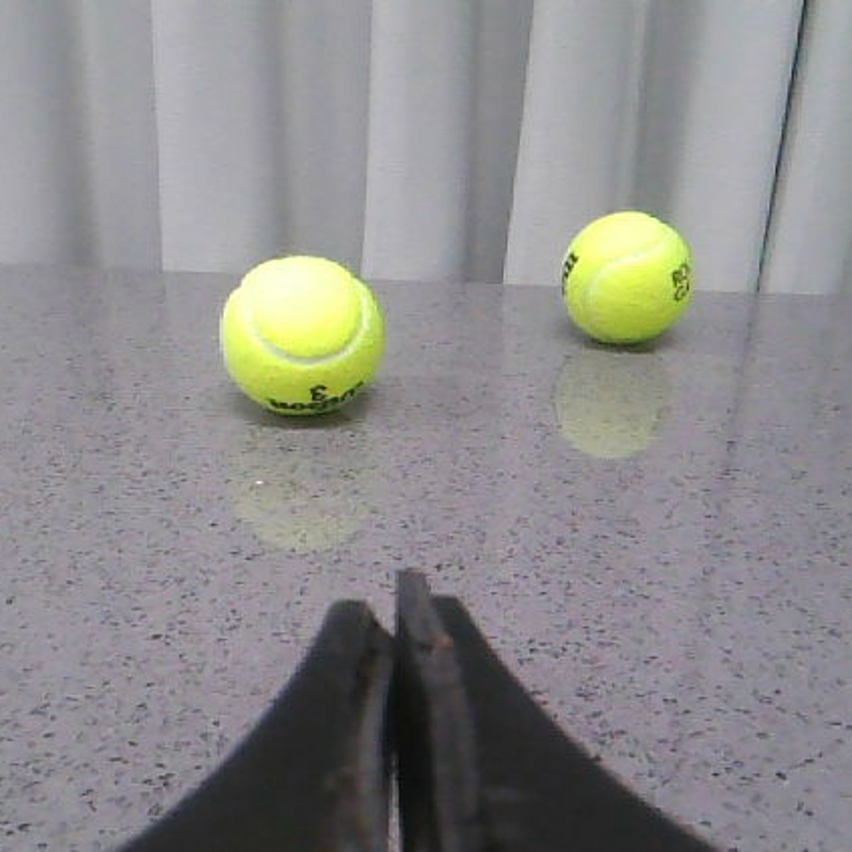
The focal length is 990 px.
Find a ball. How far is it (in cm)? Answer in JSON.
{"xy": [303, 335], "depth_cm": 37.2}
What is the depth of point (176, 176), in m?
0.607
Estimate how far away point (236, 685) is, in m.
0.244
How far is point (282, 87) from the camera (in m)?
0.599
